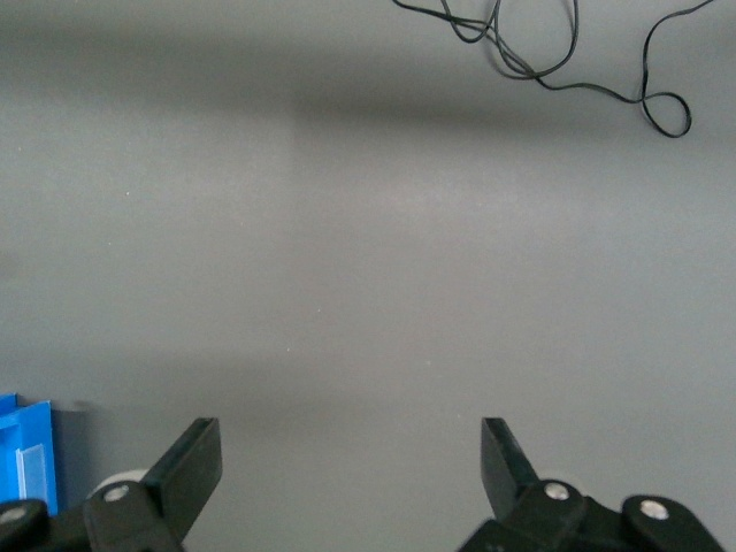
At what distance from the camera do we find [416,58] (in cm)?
58.2

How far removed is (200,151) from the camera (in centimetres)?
58.5

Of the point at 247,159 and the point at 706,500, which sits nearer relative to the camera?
the point at 247,159

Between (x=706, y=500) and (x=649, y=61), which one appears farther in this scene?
(x=706, y=500)

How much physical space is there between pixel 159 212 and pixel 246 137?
0.153 metres

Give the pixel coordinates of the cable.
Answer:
[569,52]

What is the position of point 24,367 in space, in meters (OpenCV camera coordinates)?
(-0.469, 0.121, 0.597)

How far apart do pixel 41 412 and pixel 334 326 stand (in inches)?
15.31

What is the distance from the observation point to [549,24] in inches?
22.81

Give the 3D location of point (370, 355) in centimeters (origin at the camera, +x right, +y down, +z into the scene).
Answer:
(0.0, 10.6, 60.7)

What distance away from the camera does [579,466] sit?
0.623 metres

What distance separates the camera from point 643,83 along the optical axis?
0.586m

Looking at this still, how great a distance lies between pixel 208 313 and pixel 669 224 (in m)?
0.638

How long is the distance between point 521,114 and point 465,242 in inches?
7.29

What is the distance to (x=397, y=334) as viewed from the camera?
60.7cm

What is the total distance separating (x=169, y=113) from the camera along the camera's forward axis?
1.907ft

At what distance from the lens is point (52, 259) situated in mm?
588
